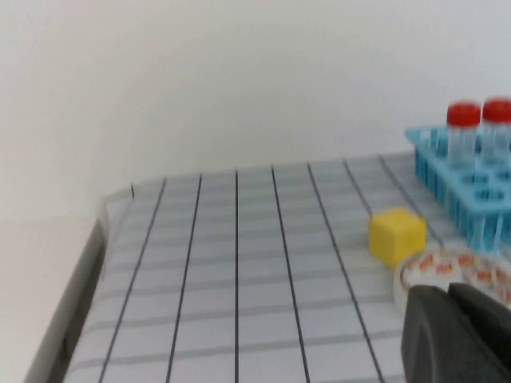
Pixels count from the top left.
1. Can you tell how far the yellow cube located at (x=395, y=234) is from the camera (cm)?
42.7 centimetres
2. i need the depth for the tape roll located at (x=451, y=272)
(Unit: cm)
43.2 centimetres
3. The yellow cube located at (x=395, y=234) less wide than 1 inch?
No
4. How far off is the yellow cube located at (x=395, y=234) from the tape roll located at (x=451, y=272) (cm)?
6.1 centimetres
